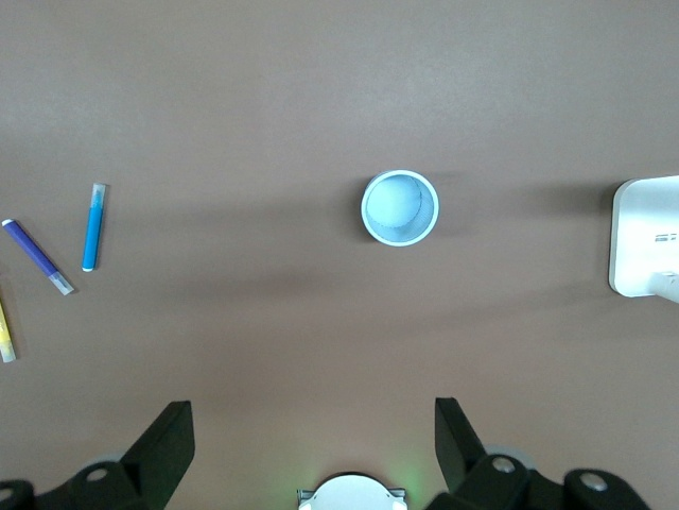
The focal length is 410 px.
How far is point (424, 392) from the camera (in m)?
0.657
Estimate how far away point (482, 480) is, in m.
0.098
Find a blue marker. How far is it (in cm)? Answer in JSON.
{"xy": [13, 227], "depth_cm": 58.5}
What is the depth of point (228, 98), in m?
0.543
